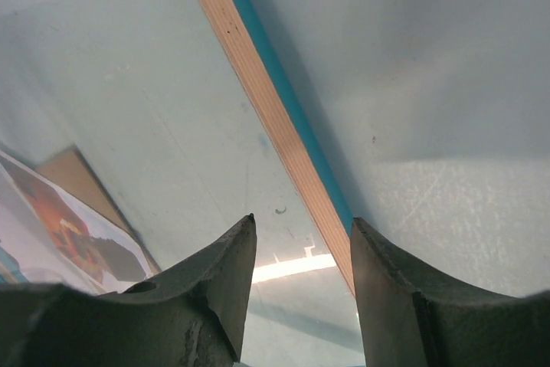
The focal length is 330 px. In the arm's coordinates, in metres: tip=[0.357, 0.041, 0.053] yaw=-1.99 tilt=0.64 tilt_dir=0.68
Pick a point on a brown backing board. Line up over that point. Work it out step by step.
Brown backing board: pixel (227, 26)
Where the gripper would land: (346, 177)
Gap right in the picture ≈ -0.066 m
Gap up in the picture ≈ 0.070 m
Picture right, in the arm's axes = (cos(yaw), sin(yaw)) = (cos(-1.99), sin(-1.99)) = (-0.407, -0.913)
Picture up, in the arm's axes = (-sin(yaw), cos(yaw)) = (0.913, -0.407)
Move = gap right × picture right + gap up × picture up = -0.066 × (-0.407, -0.913) + 0.070 × (0.913, -0.407) = (0.091, 0.032) m
Target = tip + move = (0.357, 0.041) + (0.091, 0.032) = (0.448, 0.073) m
Distance to move = √(0.091² + 0.032²) = 0.096 m
Lined up before moving (within 0.02 m)? 0.096 ≥ 0.02, so no
